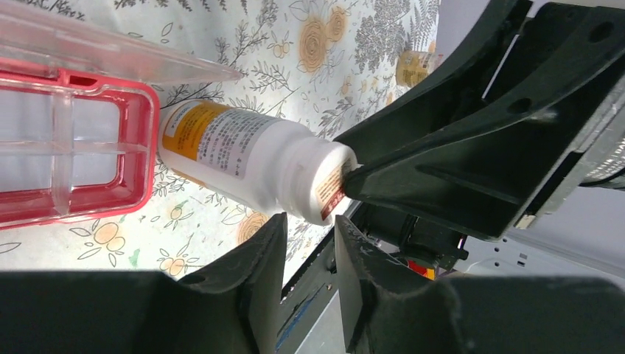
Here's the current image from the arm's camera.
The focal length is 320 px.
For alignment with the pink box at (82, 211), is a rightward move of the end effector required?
no
